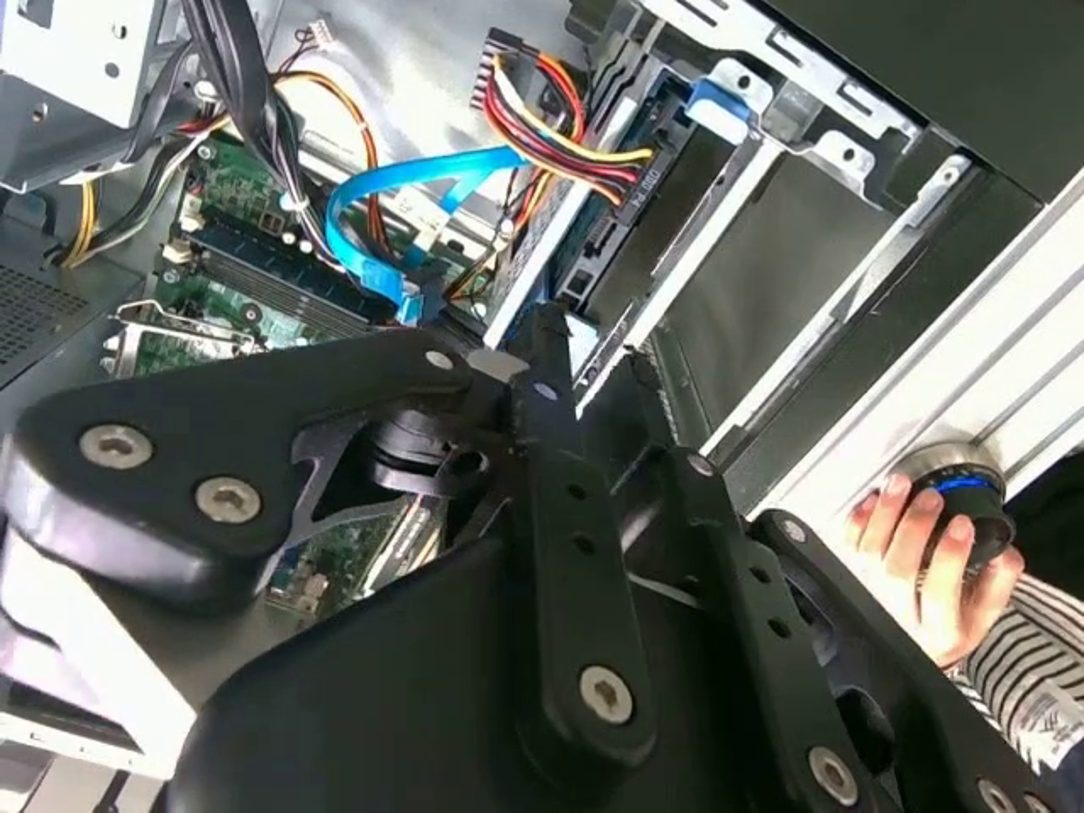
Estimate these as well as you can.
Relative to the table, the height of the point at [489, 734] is 31 centimeters.
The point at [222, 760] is 32 centimeters above the table.
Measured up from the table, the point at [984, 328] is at 0 centimeters.
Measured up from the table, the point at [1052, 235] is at 0 centimeters.
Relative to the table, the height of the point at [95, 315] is 5 centimeters.
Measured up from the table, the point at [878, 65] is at 18 centimeters.
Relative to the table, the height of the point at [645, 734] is 31 centimeters.
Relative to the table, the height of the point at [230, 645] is 30 centimeters.
